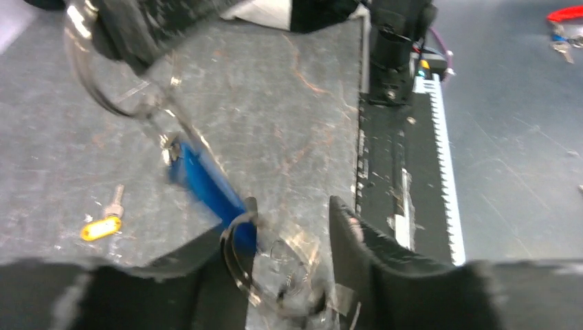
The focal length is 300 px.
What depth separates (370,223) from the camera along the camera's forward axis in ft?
1.236

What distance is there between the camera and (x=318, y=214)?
0.386 m

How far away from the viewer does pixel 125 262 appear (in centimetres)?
36.2

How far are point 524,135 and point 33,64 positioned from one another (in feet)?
2.810

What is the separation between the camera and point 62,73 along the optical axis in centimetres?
54.2

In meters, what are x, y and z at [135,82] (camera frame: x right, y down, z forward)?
(-0.285, -0.147, 0.523)

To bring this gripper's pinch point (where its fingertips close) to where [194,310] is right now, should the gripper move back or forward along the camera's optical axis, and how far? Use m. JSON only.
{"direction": "back", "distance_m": 0.096}

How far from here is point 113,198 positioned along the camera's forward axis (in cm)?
40.8

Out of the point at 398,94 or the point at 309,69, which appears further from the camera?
the point at 309,69

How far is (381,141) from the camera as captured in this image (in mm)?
439

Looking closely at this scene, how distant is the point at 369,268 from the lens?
0.069 m

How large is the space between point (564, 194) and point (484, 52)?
28.2cm

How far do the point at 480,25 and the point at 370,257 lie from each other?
0.664m

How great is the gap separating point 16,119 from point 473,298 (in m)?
0.672

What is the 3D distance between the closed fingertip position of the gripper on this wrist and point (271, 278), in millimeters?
230

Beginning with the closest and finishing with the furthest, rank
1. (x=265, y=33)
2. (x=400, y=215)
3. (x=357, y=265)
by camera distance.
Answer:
(x=357, y=265), (x=400, y=215), (x=265, y=33)

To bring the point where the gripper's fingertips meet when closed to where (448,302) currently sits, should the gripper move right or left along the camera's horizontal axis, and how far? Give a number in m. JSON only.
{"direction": "right", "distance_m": 0.021}

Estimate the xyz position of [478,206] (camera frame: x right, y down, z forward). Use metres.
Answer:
(0.235, 0.052, 0.381)

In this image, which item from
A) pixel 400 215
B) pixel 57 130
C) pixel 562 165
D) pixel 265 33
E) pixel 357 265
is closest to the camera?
pixel 357 265

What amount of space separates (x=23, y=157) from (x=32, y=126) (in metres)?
0.062

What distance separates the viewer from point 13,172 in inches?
17.11

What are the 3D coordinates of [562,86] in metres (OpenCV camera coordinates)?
(0.434, -0.130, 0.480)

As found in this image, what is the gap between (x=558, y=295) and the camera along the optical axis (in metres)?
0.031

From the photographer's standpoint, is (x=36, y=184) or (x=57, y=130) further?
(x=57, y=130)

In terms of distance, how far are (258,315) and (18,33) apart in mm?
745

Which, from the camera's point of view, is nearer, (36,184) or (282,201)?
(282,201)

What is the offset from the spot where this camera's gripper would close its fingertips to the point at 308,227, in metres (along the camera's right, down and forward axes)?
(0.017, 0.060, 0.228)
